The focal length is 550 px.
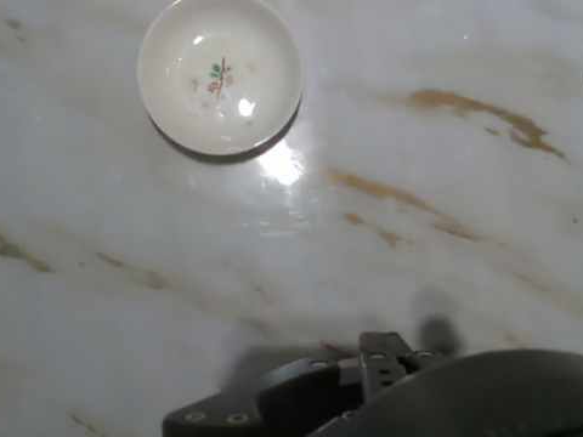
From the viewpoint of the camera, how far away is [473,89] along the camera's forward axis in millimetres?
364

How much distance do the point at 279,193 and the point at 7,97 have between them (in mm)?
182

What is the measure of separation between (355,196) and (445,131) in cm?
7.3

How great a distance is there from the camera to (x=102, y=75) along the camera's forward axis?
35.2 centimetres

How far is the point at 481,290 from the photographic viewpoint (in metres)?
0.359

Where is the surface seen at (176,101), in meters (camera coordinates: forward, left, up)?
(0.346, 0.072, 0.074)

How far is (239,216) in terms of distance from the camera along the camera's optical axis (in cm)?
35.3

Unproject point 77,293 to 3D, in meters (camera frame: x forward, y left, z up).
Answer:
(0.344, 0.134, -0.047)

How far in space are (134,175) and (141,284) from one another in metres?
0.070

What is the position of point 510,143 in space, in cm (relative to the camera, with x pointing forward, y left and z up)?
(36.4, -14.4, 4.9)

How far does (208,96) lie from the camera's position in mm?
352

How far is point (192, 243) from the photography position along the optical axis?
350 mm

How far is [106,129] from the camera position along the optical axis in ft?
1.151

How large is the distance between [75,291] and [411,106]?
0.806 feet

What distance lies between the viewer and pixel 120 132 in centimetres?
35.1

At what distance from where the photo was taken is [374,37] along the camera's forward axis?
36.3cm

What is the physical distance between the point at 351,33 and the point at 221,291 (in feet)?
0.619
